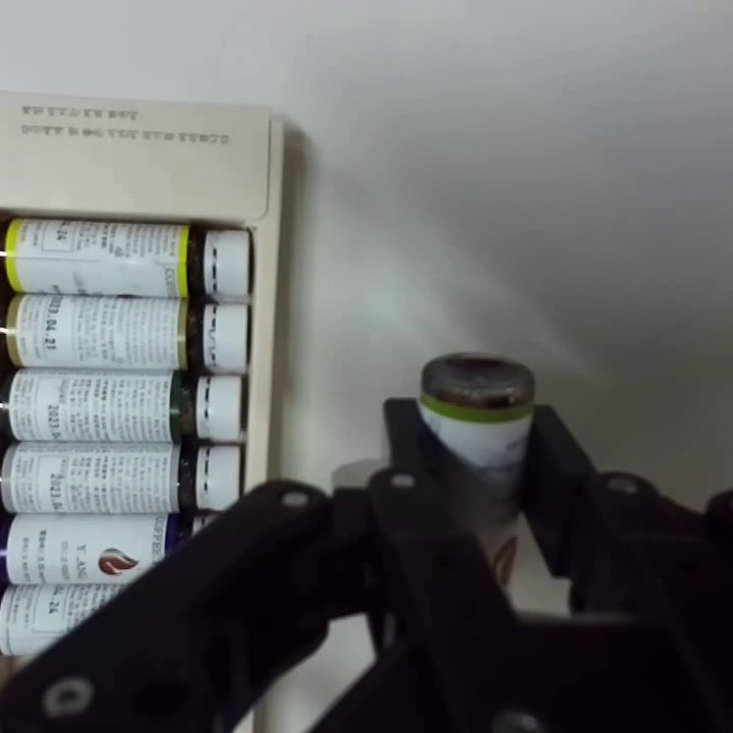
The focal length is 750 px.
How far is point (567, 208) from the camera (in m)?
0.272
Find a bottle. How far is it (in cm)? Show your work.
Position in the image: (82, 405)
Edge pixels: (117, 442), (118, 372)
Size in the image = sqrt((118 - 117)**2 + (442 - 372)**2) = 70 px
Real size ~ 2.3 cm
Distance = focal length * real size / size in the image = 750 * 2.3 / 70 = 24.6 cm
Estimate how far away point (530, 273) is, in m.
0.273
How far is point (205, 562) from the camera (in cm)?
10.3
